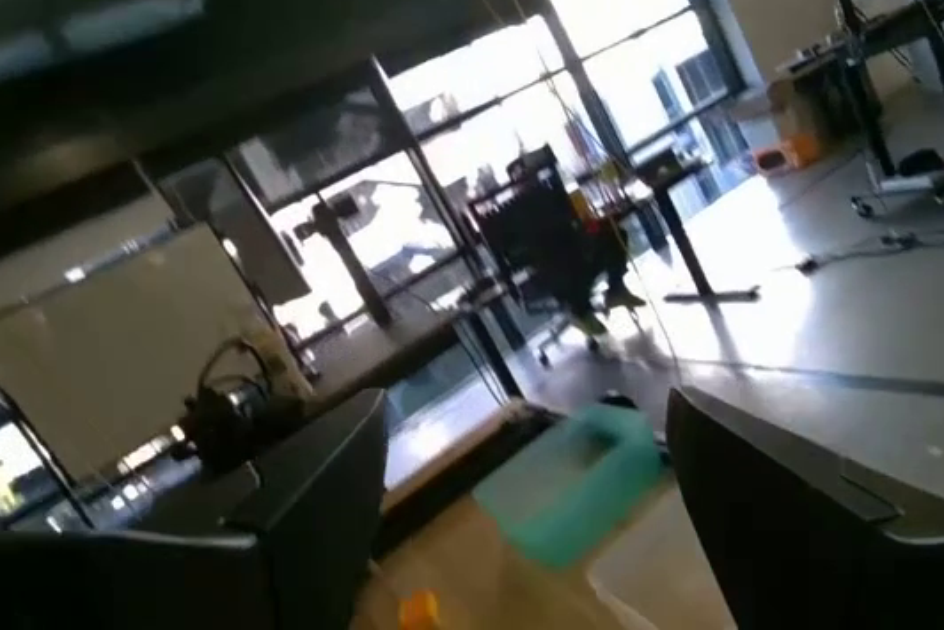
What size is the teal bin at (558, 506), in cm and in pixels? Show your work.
Actual span ~ 18.8 cm
Edges: (507, 537), (650, 426)
Span in pixels = sqrt((650 - 507)**2 + (537 - 426)**2) = 181 px
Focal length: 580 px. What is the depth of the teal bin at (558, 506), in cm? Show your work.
Depth = focal length * actual span / span in pixels = 580 * 18.8 / 181 = 60.2 cm
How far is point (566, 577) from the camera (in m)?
0.541
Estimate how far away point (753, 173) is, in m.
4.496
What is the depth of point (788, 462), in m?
0.074
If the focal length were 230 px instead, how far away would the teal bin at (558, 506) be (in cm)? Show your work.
Depth = focal length * actual span / span in pixels = 230 * 18.8 / 181 = 23.9 cm
